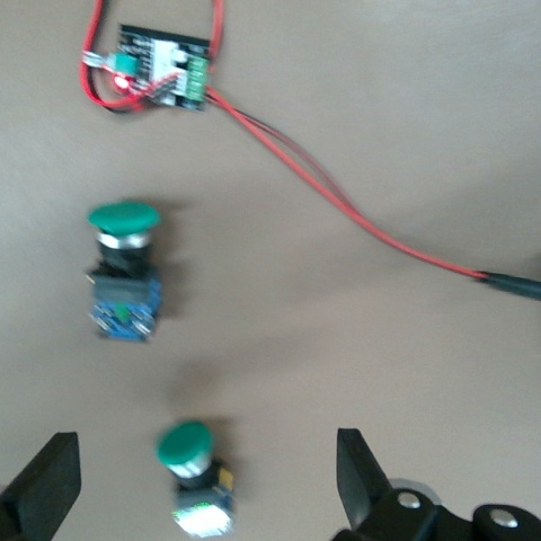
The approach-axis offset between the TCP and the small circuit board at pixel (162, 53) is 75 mm.
The gap from the gripper tips to the green button at pixel (123, 219) is around 131 mm.
Lining the jaws up with the small circuit board requires a translation of 28 mm left and 171 mm up.
